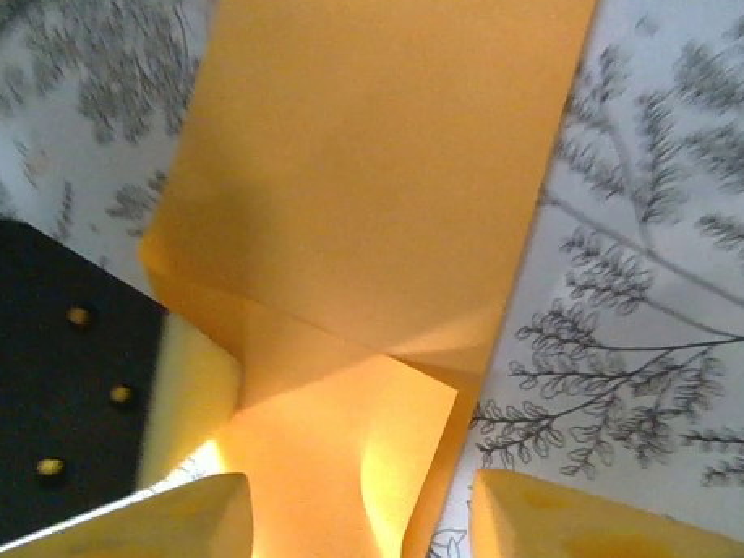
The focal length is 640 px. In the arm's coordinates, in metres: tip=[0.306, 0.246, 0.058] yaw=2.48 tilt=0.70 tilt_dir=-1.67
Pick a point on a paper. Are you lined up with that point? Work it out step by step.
Paper: at (337, 232)
Going straight down, the gripper lands at: (447, 454)
Offset right in the picture: about -0.026 m
Offset up in the picture: about 0.050 m
Picture right, in the arm's axes = (cos(yaw), sin(yaw)) = (cos(2.48), sin(2.48)) = (-0.789, 0.614)
Picture up, in the arm's axes = (-sin(yaw), cos(yaw)) = (-0.614, -0.789)
Move = offset right * picture right + offset up * picture up = -0.026 * (-0.789, 0.614) + 0.050 * (-0.614, -0.789) = (-0.010, -0.055) m
New position = tip + move = (0.306, 0.246) + (-0.010, -0.055) = (0.296, 0.191) m
Length of the move = sqrt((-0.010)^2 + (-0.055)^2) = 0.056 m
Lined up (within 0.02 m)? 0.056 >= 0.02, so no
